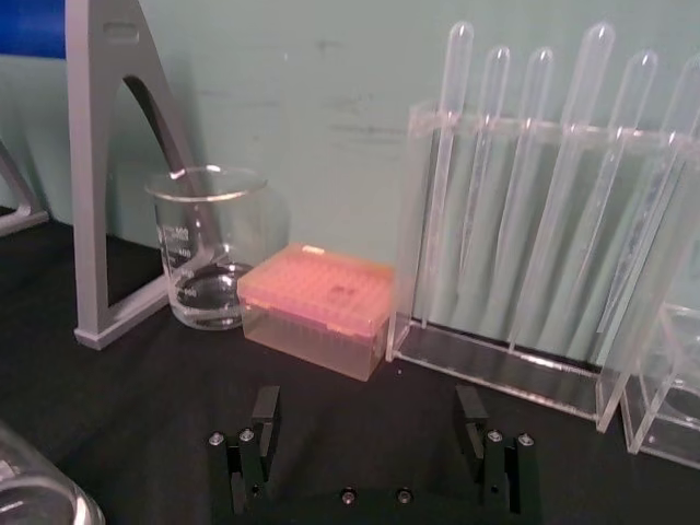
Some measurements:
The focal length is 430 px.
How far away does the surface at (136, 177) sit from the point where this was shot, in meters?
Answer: approx. 0.471 meters
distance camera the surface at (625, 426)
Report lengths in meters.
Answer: approx. 0.279 meters
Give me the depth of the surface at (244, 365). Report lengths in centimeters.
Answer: approx. 32.4 centimeters
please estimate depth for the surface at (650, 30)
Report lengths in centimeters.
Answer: approx. 24.3 centimeters
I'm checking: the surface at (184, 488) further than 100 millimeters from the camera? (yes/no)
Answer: yes
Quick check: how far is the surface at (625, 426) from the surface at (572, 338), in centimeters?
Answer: approx. 7.4 centimeters
